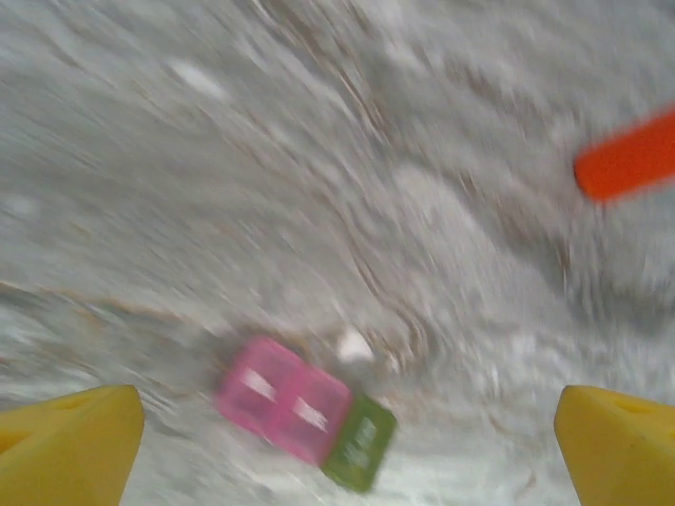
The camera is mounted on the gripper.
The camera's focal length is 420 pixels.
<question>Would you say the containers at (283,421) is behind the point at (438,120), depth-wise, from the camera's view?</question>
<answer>No.</answer>
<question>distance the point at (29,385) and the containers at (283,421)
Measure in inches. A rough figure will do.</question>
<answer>They're about 4 inches apart.</answer>
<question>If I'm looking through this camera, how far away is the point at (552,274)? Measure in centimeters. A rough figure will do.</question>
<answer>I'd say 32 centimeters.</answer>
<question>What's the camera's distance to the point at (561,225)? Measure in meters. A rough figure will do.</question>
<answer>Somewhere near 0.34 meters.</answer>
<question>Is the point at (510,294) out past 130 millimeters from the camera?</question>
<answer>Yes.</answer>
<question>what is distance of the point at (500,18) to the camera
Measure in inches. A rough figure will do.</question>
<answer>It's about 15 inches away.</answer>
